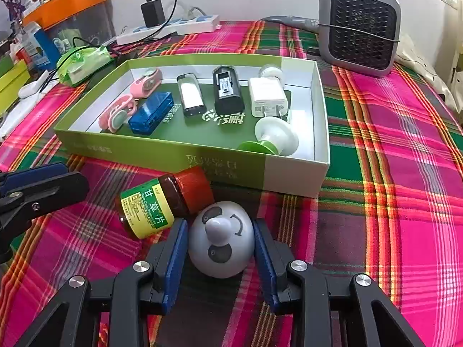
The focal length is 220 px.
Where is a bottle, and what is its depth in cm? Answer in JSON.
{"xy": [148, 209], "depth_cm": 11.4}
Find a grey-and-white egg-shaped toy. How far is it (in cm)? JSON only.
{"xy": [221, 234], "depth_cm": 10.3}
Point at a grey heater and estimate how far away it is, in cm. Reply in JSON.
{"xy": [358, 36], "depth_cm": 20.1}
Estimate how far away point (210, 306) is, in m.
0.10
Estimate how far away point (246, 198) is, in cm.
14.4
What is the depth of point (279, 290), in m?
0.07
